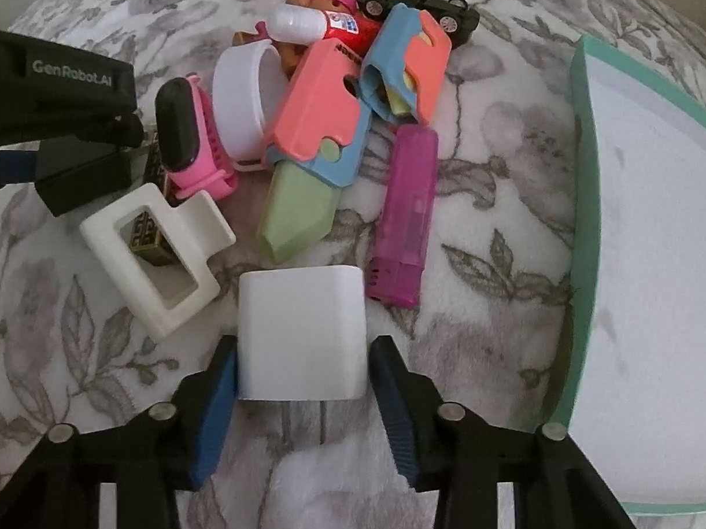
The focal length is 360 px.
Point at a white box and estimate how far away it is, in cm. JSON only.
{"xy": [301, 335], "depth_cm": 10.6}
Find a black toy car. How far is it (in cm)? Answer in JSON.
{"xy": [418, 6], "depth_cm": 16.3}
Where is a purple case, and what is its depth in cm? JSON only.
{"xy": [404, 214], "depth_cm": 13.2}
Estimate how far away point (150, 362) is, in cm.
13.7
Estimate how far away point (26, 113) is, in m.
0.080
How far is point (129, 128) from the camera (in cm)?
16.1
